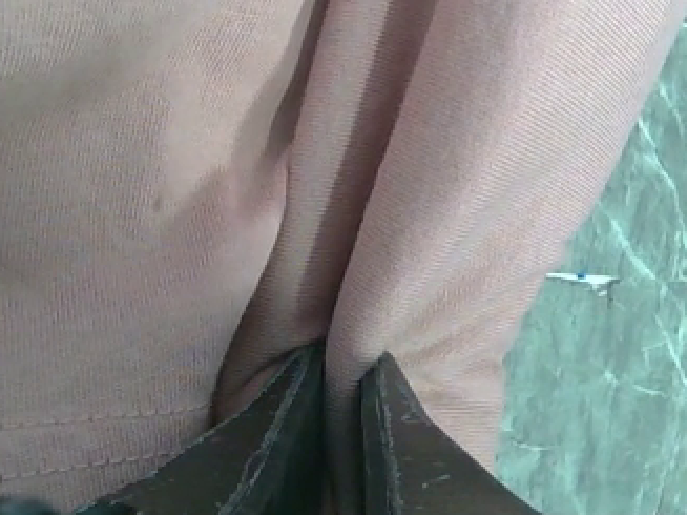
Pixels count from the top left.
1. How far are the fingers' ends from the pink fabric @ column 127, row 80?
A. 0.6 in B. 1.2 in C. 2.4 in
C.
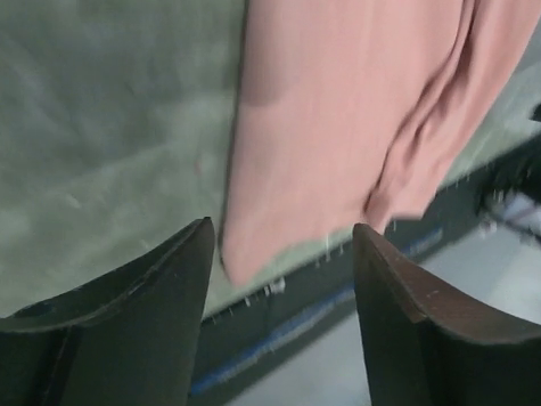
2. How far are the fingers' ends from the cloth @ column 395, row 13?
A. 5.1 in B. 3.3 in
A.
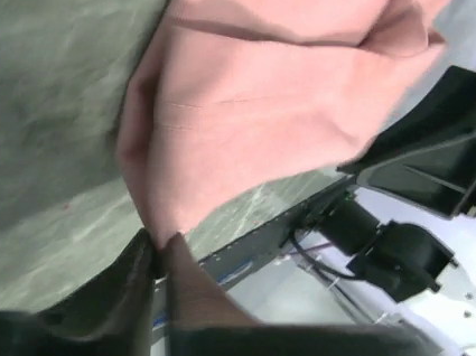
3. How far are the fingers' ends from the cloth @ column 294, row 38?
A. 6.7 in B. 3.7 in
B.
